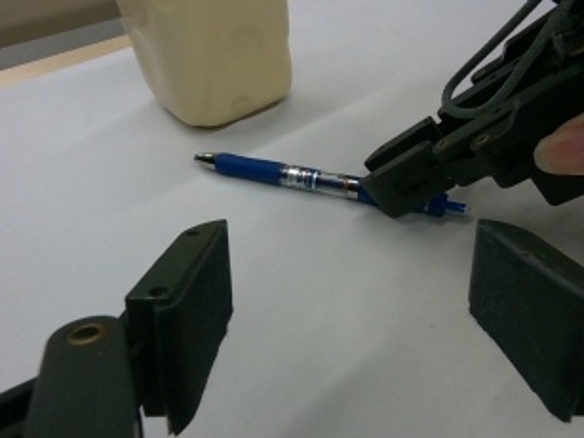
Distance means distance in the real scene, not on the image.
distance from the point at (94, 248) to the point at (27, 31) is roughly 154.6 cm
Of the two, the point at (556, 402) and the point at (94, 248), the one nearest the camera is the point at (556, 402).
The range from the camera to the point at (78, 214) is 22.5 cm.
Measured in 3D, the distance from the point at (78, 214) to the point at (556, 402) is 22.4 cm.
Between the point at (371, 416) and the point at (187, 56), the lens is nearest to the point at (371, 416).
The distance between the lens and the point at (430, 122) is 18.8 cm.
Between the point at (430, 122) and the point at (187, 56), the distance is 13.6 cm.
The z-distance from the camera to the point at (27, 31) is 139.4 cm.
